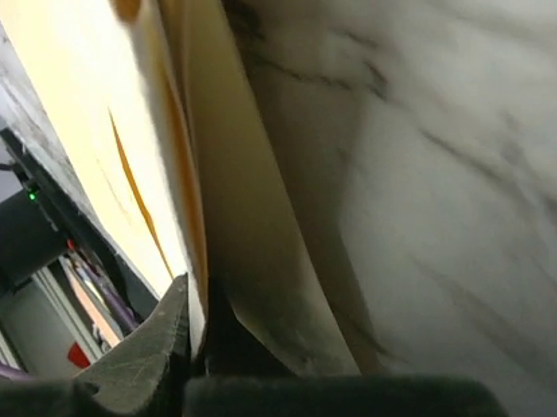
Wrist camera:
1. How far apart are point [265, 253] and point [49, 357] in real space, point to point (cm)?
273.0
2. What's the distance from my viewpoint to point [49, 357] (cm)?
247.1
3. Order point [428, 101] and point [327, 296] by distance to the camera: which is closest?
point [428, 101]
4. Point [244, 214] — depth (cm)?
8.4
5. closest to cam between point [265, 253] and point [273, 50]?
point [273, 50]
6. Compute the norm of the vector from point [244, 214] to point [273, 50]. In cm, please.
3.0
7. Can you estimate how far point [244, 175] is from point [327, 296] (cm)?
2.8
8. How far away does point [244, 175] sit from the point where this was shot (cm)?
7.7
